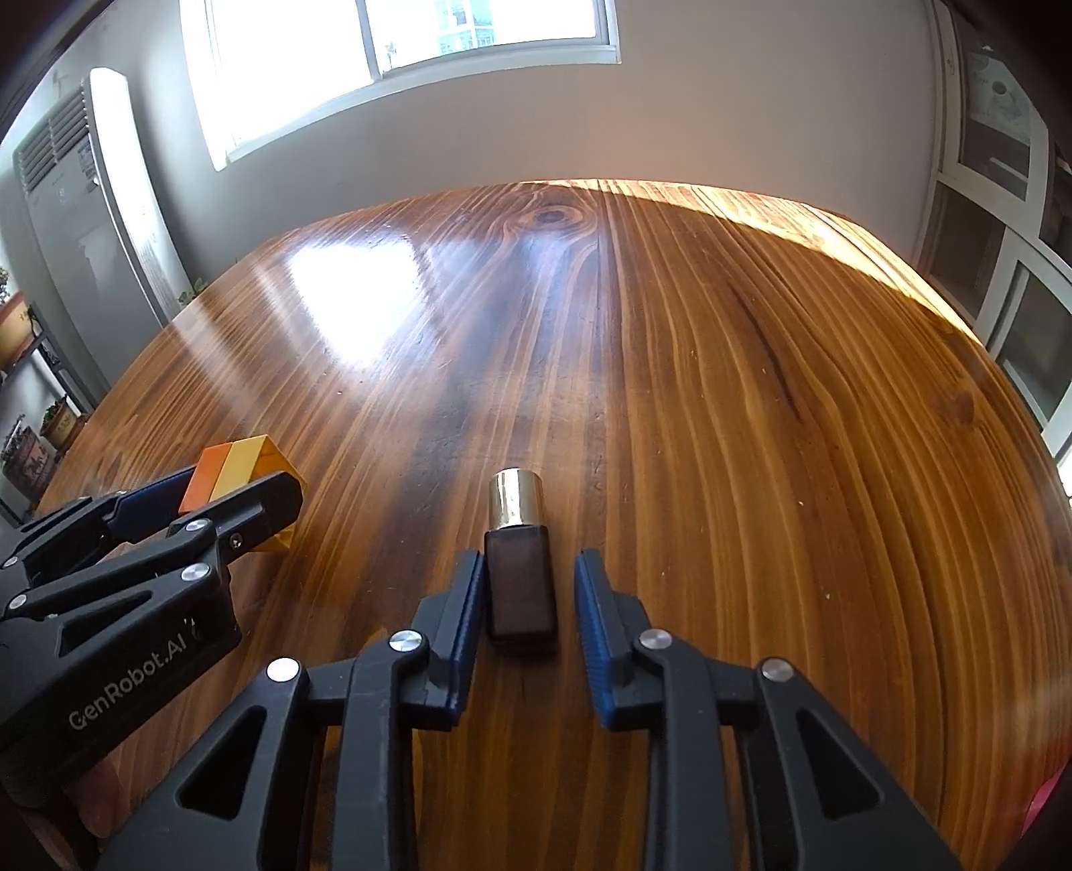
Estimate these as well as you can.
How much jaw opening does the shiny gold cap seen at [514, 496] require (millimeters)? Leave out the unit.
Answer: 18
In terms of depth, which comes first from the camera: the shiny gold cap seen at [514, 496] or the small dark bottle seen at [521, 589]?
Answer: small dark bottle
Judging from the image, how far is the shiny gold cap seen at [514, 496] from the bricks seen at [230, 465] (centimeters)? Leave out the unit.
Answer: 10.6
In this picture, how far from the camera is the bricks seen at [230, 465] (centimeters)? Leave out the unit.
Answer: 12.3
